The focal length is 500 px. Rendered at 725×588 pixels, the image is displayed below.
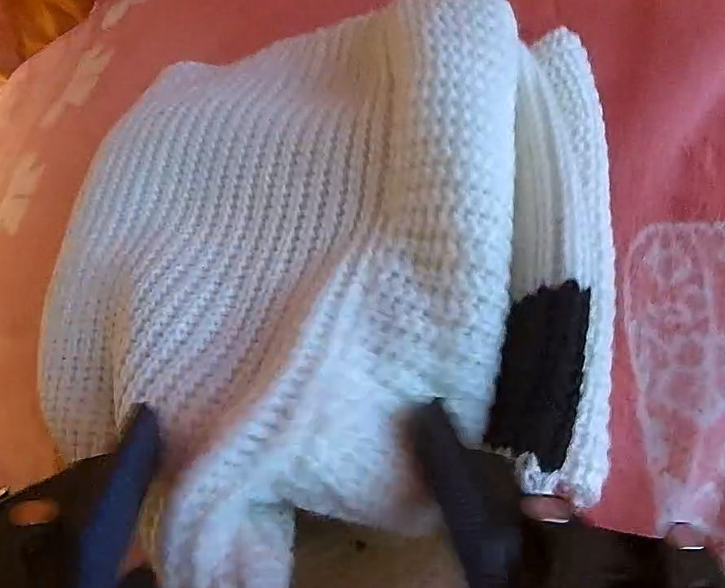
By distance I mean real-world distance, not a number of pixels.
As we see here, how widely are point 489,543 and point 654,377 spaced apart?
137 millimetres

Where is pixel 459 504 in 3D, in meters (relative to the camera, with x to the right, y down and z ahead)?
(0.018, 0.036, 0.081)

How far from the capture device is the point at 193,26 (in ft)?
1.25

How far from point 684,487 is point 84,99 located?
57.5 cm

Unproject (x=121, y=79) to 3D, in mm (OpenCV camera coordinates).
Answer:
(-225, -210, 411)

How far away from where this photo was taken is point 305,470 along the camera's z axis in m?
0.09

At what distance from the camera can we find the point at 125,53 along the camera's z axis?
16.90 inches

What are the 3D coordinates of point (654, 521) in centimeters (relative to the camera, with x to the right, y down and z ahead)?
(11.4, 8.4, 15.3)

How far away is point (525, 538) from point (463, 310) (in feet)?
0.16

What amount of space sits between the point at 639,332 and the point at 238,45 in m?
0.33

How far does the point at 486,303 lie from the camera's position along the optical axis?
108mm

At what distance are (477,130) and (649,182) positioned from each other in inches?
5.14

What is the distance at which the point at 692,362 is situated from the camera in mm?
165

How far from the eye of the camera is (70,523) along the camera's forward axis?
0.07m

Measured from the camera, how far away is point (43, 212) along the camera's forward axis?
40.4cm

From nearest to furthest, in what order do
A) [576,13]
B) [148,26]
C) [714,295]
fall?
[714,295] → [576,13] → [148,26]

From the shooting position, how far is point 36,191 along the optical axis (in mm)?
426

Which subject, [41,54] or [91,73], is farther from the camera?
[41,54]

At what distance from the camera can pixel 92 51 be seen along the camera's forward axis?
47.6cm

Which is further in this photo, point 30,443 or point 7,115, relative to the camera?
point 7,115

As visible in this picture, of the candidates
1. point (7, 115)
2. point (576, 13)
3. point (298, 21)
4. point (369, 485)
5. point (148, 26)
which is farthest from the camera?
point (7, 115)

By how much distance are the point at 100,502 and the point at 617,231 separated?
0.21m

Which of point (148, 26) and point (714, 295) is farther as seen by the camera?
point (148, 26)
